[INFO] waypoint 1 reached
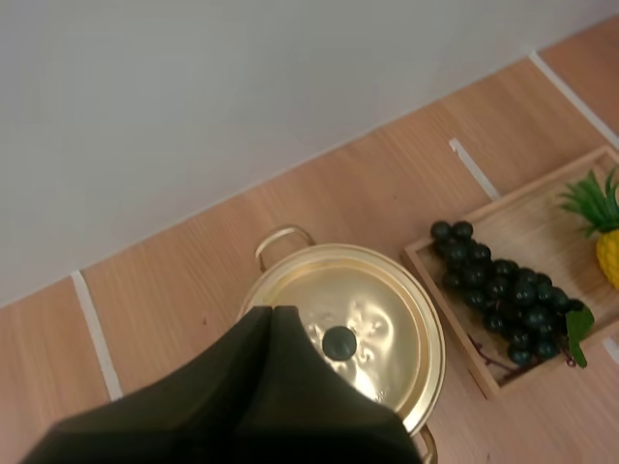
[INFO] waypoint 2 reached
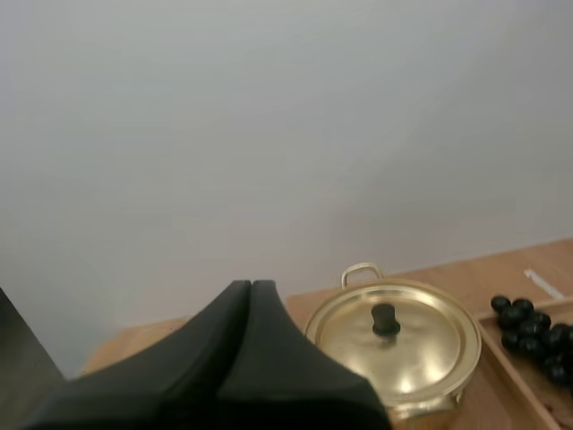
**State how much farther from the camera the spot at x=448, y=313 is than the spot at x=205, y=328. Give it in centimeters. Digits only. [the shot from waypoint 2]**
27.7

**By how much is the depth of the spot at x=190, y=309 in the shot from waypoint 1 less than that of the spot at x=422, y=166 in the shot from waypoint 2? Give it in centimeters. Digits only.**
10.3

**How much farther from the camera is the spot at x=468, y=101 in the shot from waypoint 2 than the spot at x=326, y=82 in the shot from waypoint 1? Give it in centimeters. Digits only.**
12.4

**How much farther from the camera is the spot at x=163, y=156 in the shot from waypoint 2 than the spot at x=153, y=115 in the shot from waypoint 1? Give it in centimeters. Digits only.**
20.4

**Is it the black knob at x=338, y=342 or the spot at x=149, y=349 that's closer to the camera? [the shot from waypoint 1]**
black knob at x=338, y=342

